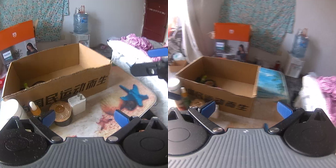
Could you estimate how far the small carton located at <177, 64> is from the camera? 129.9 centimetres
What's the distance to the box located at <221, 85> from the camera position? 46.6 centimetres
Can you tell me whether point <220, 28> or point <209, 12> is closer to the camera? point <220, 28>
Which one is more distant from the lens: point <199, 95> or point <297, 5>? point <297, 5>
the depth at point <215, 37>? 104.0 centimetres
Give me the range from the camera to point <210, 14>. 118.2 centimetres
